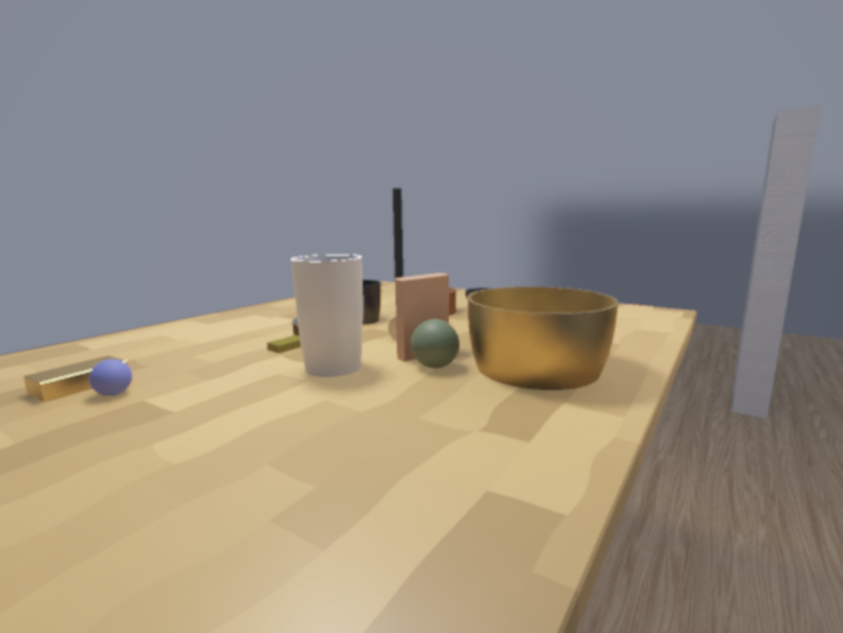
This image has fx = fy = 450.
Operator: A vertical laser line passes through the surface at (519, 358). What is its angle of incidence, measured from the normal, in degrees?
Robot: approximately 81 degrees
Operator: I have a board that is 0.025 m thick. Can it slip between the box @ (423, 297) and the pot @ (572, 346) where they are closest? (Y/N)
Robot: Y
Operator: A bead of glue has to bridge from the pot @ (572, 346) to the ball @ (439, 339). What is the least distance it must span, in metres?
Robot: approximately 0.014 m
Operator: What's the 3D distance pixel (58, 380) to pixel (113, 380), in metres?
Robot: approximately 0.072 m
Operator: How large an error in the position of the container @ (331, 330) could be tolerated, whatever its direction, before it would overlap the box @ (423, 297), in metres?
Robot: approximately 0.047 m
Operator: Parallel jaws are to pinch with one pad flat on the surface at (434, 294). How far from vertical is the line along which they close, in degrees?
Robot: approximately 90 degrees
